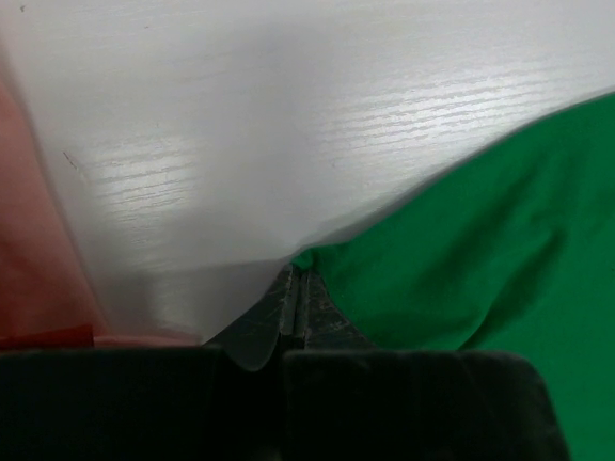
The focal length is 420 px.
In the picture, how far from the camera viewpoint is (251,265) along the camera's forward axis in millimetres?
149

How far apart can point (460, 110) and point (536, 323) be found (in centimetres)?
9.4

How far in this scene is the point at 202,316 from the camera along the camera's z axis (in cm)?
15.0

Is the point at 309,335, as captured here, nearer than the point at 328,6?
Yes

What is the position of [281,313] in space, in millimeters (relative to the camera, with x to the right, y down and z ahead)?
(-6, 19, 98)

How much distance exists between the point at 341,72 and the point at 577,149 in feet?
0.33

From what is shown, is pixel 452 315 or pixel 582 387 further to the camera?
pixel 582 387

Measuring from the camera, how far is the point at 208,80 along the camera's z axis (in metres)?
0.13

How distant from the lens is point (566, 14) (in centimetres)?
15.1

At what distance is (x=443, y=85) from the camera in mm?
148

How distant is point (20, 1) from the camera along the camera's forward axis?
121 millimetres

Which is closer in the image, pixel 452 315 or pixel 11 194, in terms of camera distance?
pixel 11 194

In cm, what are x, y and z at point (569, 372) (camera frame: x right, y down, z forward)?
(11.6, 6.3, 18.0)

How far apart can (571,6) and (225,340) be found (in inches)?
6.67

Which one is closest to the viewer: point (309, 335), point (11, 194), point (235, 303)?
point (309, 335)

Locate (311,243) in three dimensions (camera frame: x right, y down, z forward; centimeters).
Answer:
(0.1, 0.5, 15.2)

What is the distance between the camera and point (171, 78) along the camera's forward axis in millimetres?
132

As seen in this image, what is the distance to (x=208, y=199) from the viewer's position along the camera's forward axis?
14.2 cm

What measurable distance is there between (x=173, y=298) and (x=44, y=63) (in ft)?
0.27

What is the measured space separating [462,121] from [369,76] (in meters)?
0.04

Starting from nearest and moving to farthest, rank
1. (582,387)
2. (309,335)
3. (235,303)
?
(309,335) < (235,303) < (582,387)

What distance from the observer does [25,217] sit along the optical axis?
124mm

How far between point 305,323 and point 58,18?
0.12 metres
